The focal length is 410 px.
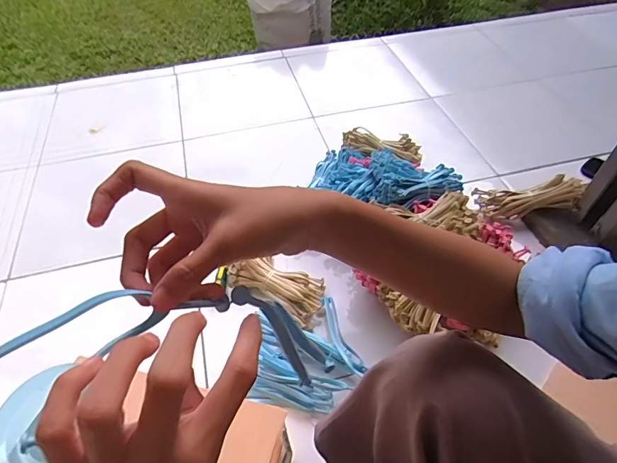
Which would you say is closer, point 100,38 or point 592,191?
point 592,191

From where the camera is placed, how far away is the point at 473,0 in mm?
2300

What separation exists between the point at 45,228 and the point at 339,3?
1.737 metres

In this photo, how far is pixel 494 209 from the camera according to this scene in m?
0.919

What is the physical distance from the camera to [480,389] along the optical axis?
0.325m

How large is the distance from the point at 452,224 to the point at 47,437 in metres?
0.615

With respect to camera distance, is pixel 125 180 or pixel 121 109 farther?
pixel 121 109

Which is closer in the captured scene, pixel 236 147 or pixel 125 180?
pixel 125 180

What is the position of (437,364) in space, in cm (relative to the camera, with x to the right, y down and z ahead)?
(10.4, 10.8, 33.1)

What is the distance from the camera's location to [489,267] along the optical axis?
0.319 metres

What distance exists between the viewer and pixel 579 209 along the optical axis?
2.784 ft

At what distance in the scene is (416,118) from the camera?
127.0cm

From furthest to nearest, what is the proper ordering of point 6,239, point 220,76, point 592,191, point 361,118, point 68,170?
point 220,76, point 361,118, point 68,170, point 6,239, point 592,191

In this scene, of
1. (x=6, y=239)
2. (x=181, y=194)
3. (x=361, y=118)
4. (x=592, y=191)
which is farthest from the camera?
(x=361, y=118)

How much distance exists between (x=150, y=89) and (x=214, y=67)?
0.224m

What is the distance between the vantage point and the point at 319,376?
2.324 feet

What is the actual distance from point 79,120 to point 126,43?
96.7cm

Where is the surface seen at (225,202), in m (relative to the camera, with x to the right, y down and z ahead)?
(-0.048, -0.017, 0.237)

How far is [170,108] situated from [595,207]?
1.135 meters

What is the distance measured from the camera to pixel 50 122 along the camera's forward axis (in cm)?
120.8

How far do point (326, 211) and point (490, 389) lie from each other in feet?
0.668

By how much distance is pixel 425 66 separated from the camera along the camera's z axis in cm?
172.8

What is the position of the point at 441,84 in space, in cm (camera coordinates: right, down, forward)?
(60.5, -66.6, 186.0)
